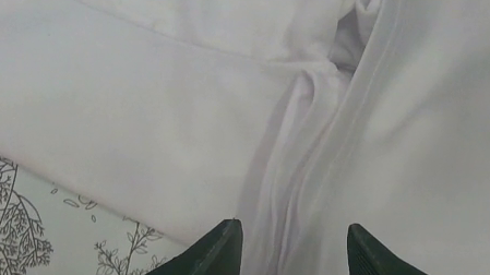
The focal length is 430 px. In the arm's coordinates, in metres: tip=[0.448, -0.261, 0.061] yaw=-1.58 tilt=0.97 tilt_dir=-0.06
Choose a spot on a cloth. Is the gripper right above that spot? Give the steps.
Cloth: at (410, 80)
Going straight down, the gripper lands at: (287, 229)
Offset right in the picture: about 0.052 m
Offset up in the picture: about 0.064 m
Picture right, in the arm's axes = (cos(yaw), sin(yaw)) = (cos(-1.58), sin(-1.58)) = (-0.009, -1.000)
Picture up, in the arm's axes = (-sin(yaw), cos(yaw)) = (1.000, -0.009)
Move = offset right * picture right + offset up * picture up = 0.052 * (-0.009, -1.000) + 0.064 * (1.000, -0.009) = (0.064, -0.053) m
Goal = tip + move = (0.448, -0.261) + (0.064, -0.053) = (0.512, -0.314) m
Length of the move = sqrt(0.064^2 + (-0.053)^2) = 0.083 m
Lined up (within 0.02 m)? 0.083 >= 0.02, so no
